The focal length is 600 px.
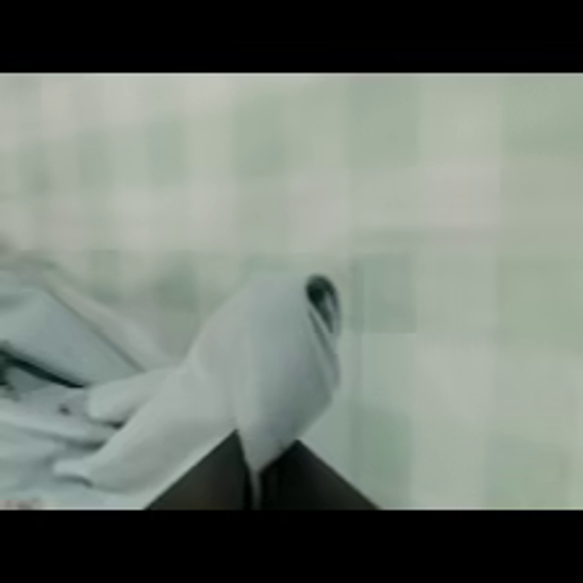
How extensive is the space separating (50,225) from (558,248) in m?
0.398

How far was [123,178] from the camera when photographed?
443mm

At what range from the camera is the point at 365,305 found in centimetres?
34.0

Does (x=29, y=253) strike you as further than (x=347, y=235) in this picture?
Yes

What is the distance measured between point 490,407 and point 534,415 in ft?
0.069

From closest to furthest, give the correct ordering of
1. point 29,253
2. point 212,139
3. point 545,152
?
point 545,152
point 212,139
point 29,253

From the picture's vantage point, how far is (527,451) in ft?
0.985

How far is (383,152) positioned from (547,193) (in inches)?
3.28

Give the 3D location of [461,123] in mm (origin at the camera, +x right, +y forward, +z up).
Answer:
(100, 286, 96)

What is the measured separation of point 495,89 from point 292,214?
12.7 centimetres

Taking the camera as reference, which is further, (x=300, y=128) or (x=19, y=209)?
(x=19, y=209)

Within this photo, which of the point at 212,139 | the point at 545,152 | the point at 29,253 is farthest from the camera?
the point at 29,253

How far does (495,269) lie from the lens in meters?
0.292

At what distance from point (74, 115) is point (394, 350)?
309 millimetres

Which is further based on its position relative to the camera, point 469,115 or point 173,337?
point 173,337

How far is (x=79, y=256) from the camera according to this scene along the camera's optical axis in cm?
49.4

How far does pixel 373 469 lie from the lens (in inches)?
14.03

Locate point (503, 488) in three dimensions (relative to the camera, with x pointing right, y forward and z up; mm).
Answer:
(131, 312, -86)

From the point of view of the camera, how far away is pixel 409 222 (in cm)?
31.3

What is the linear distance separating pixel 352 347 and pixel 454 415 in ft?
0.221

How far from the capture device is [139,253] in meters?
0.449

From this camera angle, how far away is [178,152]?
40.3 cm

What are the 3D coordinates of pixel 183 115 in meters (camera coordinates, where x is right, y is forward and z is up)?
(-0.046, 0.394, 0.137)
